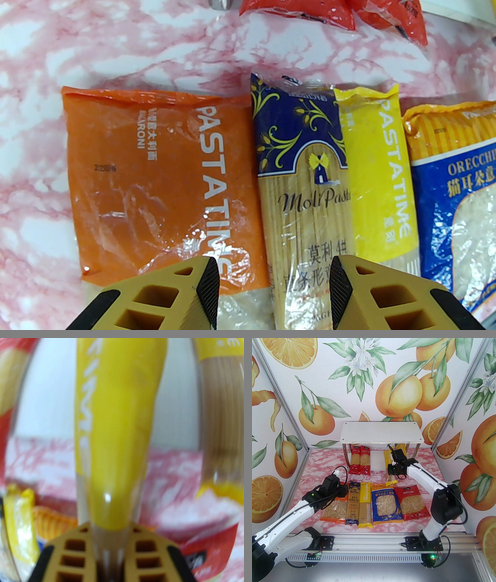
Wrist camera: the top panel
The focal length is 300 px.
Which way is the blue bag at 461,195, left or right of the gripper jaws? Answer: right
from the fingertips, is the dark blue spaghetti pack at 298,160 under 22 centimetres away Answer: Yes.
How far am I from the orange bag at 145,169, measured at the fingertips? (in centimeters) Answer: 11
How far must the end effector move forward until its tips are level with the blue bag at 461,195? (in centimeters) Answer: 11
